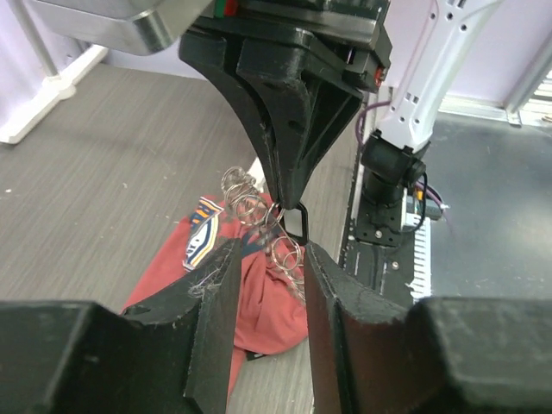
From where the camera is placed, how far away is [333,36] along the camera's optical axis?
4.23 inches

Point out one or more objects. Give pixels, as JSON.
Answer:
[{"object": "keyring", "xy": [259, 211]}]

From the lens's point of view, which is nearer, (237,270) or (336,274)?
(336,274)

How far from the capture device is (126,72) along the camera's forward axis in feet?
2.634

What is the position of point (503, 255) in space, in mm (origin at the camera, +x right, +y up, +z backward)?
(351, -73, -517)

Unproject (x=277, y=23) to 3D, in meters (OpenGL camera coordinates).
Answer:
(0.000, 0.059, -0.108)

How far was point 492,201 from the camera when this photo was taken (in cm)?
57.5

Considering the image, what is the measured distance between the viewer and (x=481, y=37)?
619 mm

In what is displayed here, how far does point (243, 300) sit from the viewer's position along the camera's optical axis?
0.430 m

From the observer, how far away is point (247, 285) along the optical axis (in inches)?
17.15

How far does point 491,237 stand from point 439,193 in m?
0.107

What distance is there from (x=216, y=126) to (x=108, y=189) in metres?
0.241

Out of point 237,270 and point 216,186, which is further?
point 216,186

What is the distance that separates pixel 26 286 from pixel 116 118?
1.224 feet

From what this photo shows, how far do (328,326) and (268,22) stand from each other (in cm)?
9.4

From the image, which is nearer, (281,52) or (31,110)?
(281,52)

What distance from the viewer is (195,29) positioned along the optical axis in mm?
117

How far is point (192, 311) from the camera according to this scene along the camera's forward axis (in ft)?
0.238
